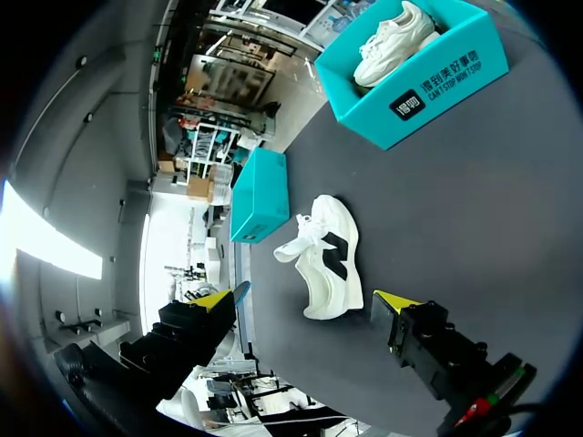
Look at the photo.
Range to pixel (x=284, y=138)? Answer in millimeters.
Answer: It's 2789 millimeters away.
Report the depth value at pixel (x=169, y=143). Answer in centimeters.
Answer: Looks like 267.5 centimeters.
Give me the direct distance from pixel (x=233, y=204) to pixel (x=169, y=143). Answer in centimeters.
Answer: roughly 305.5 centimeters
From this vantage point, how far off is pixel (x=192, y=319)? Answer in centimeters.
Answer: It's roughly 6.3 centimeters from the lens.
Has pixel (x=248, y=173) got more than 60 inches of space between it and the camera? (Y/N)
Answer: N
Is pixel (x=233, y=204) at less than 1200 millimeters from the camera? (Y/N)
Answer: Y
